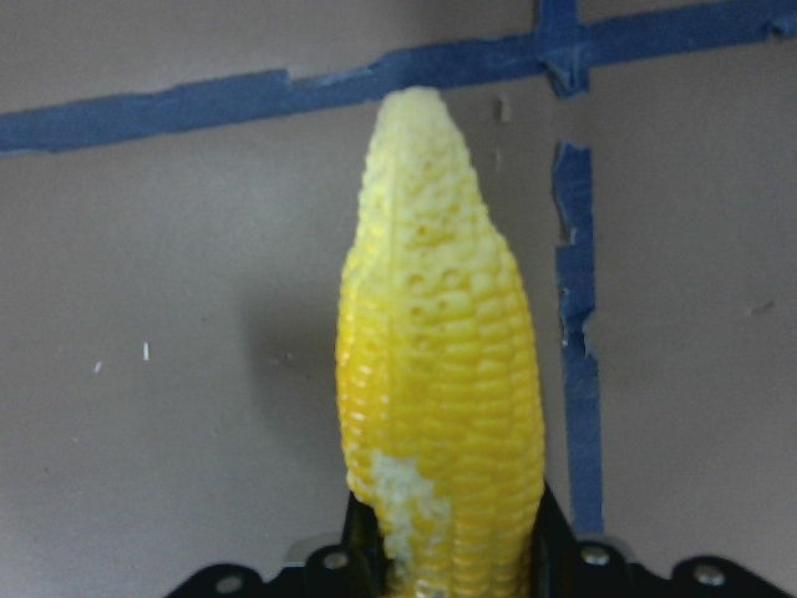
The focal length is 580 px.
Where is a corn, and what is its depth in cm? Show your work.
Position in the image: (441, 414)
Edges: (336, 357), (532, 336)
Size in the image = √((532 - 336)² + (357 - 336)²) = 197 px
True size ≈ 3.9 cm
Distance from the camera = focal length × true size / size in the image = 580 × 3.9 / 197 = 11.5 cm
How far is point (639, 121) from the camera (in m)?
0.141
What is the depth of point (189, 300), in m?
0.148
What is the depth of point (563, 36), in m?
0.133
